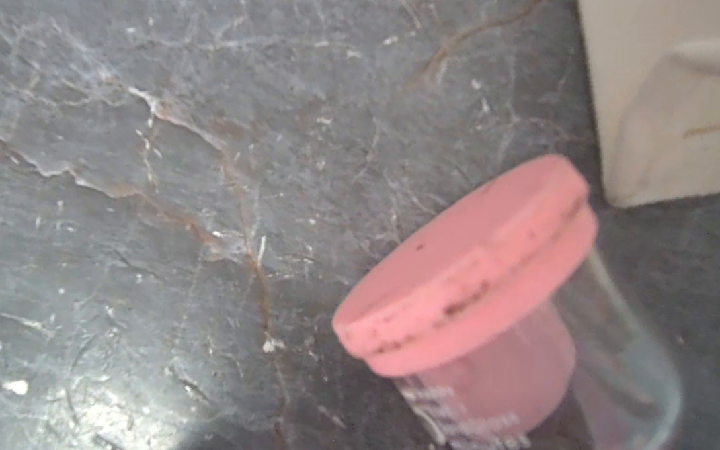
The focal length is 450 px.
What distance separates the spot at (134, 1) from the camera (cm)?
9.5 centimetres

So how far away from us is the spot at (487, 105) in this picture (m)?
0.102 metres

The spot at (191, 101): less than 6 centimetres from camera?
no

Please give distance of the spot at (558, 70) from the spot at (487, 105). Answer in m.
0.016 metres

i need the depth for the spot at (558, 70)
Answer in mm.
103 millimetres

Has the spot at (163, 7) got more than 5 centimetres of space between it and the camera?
yes

